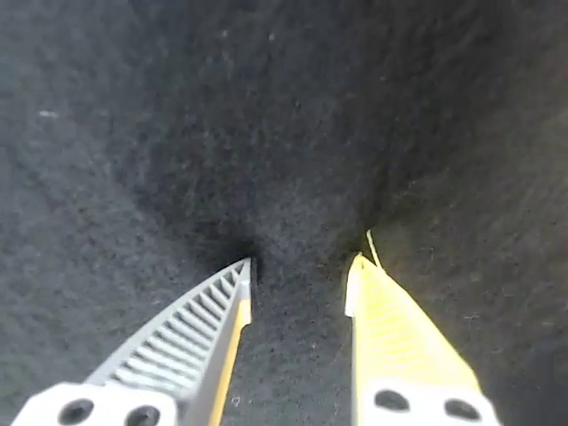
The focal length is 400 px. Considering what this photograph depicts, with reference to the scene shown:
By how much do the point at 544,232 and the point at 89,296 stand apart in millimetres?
165

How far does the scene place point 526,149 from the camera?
0.411 feet

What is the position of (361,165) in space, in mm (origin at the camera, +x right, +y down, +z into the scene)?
(23, -15, 119)

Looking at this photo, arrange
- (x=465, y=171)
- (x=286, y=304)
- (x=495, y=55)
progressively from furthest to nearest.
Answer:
(x=286, y=304), (x=465, y=171), (x=495, y=55)

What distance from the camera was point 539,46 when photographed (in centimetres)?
10.6

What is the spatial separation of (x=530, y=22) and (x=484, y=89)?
0.061 ft

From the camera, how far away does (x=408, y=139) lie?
4.56 inches

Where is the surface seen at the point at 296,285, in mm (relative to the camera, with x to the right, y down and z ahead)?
(5, 25, 144)

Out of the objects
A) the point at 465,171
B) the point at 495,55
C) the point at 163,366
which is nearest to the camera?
the point at 163,366

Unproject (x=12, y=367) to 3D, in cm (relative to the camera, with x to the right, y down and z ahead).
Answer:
(-10.0, 5.7, 14.8)

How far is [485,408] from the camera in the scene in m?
0.072

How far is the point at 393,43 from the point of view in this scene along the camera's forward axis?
0.326 feet

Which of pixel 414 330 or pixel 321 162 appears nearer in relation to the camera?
pixel 414 330

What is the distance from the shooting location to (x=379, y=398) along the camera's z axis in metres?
0.075

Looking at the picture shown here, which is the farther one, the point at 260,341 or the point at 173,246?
the point at 260,341

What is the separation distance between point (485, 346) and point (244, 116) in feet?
0.535

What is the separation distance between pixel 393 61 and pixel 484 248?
3.28 inches

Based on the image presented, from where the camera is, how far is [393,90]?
10.6cm

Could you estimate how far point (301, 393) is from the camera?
18.7 centimetres

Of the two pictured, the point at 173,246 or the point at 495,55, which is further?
the point at 173,246

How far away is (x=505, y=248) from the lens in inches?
5.94

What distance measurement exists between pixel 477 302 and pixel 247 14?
0.144 meters

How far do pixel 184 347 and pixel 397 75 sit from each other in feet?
0.278
